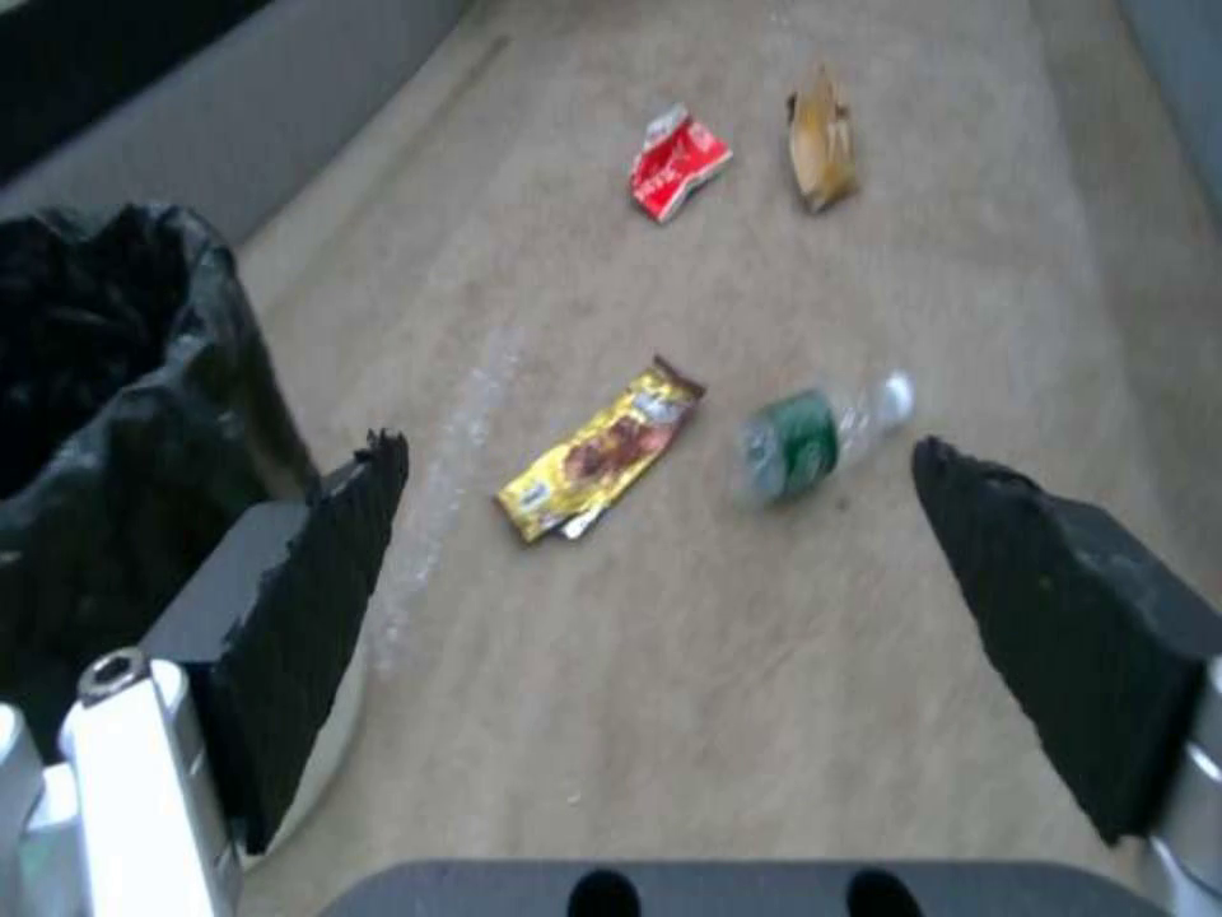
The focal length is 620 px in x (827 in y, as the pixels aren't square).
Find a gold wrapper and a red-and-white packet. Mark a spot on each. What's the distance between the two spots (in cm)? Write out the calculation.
Gold wrapper: pixel (583, 473), depth: about 57.5 cm
Red-and-white packet: pixel (681, 157), depth: about 86.2 cm
Offset in the image plane: about 34.8 cm
Depth offset = 86.2 - 57.5 = 28.7 cm
Straight-line distance = sqrt(offset in the image plane^2 + depth offset^2) = sqrt(34.8^2 + 28.7^2) = 45.1 cm
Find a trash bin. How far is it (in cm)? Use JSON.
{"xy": [147, 424], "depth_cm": 26.2}
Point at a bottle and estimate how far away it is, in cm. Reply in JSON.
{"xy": [796, 441], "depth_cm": 49.7}
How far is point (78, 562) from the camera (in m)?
0.254
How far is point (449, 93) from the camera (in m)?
1.161
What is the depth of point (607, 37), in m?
1.209
